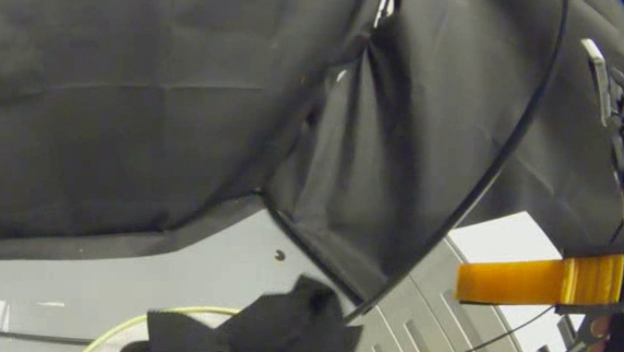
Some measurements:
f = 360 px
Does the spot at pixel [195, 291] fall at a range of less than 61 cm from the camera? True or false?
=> false
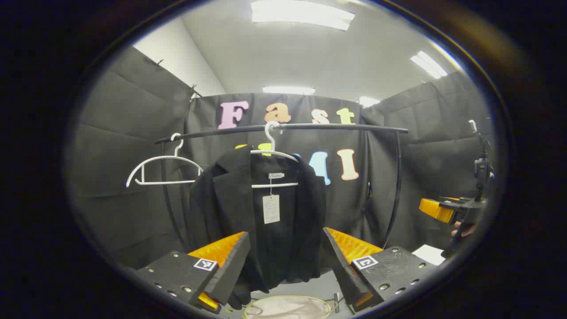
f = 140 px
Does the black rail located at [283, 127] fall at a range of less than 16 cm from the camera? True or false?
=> false
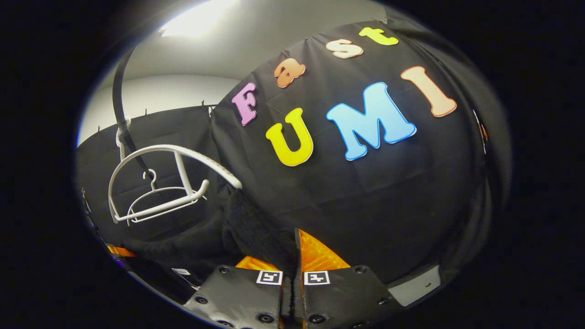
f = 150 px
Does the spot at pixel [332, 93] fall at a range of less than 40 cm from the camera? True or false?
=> false
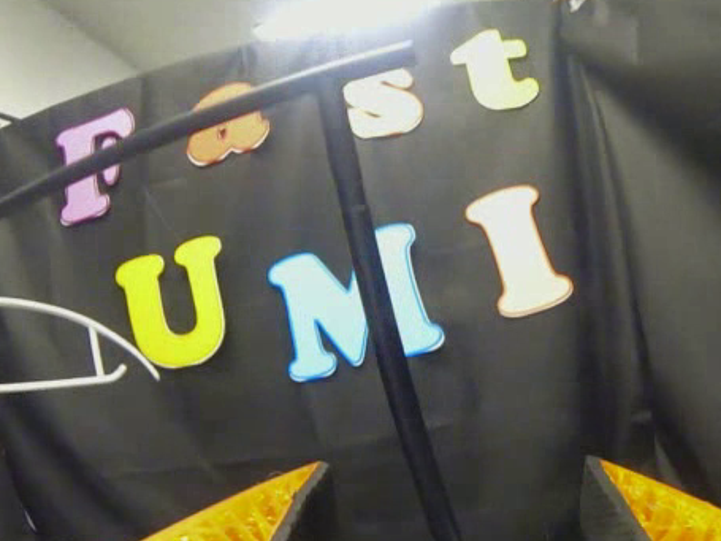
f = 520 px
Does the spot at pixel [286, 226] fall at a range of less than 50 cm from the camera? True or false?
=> false
